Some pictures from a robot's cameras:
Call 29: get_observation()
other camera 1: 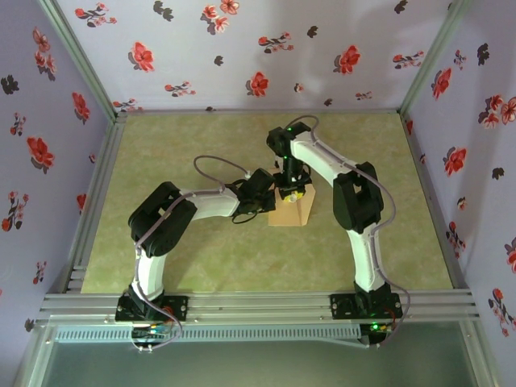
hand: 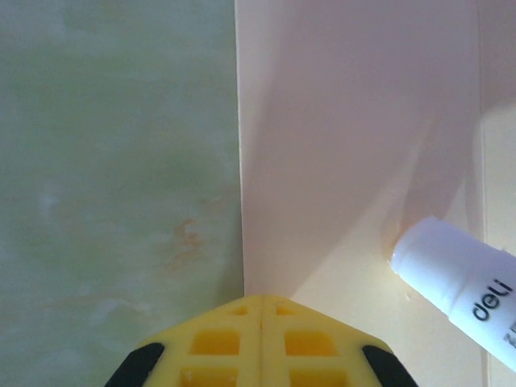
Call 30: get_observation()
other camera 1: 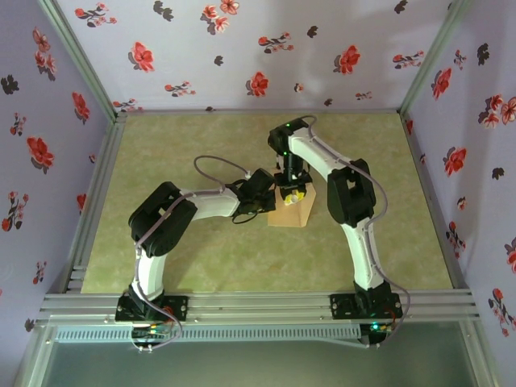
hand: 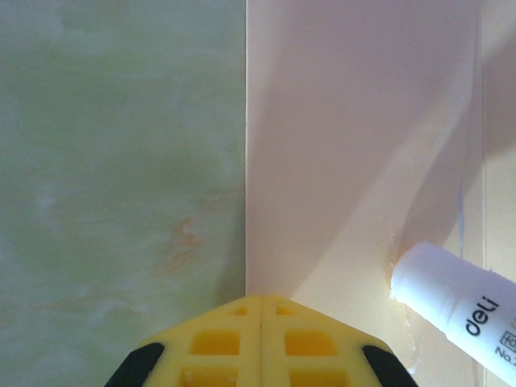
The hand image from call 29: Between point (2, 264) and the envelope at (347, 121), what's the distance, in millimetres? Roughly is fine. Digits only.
101
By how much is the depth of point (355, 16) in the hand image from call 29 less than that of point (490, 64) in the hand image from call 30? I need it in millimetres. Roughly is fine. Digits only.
21
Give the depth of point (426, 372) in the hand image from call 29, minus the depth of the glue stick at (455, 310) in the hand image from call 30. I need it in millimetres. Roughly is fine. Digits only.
30
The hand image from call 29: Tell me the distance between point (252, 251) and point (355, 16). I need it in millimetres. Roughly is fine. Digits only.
85
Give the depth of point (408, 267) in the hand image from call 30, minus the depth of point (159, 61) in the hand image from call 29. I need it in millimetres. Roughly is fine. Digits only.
20
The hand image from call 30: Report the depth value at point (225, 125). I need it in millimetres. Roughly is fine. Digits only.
91
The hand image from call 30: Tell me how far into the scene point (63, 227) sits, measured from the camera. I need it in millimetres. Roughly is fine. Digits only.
76
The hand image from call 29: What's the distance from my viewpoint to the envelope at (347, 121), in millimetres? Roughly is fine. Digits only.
103
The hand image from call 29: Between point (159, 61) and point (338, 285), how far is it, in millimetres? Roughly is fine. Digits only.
86
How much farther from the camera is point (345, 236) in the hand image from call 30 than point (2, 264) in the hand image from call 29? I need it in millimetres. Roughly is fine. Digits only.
32
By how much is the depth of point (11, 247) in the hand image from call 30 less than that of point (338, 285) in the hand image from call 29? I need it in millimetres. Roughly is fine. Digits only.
31
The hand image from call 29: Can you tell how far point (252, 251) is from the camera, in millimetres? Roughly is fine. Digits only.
93
